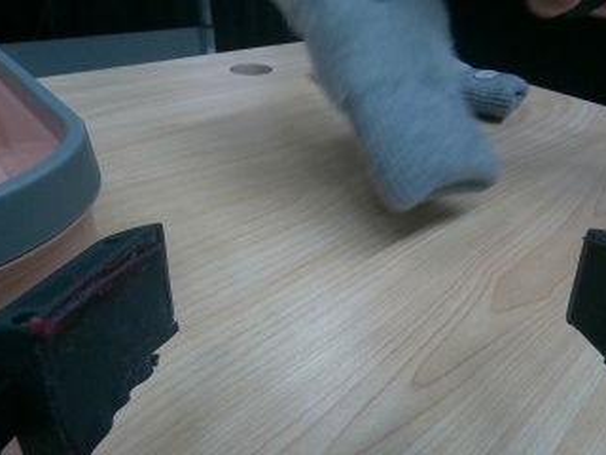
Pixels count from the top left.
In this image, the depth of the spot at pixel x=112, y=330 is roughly 68 mm.
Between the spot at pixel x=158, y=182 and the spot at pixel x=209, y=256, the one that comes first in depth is the spot at pixel x=209, y=256.
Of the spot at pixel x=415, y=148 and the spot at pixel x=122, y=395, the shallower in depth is the spot at pixel x=122, y=395.
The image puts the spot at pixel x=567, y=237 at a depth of 230 mm.
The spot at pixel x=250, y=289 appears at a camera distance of 195 mm.
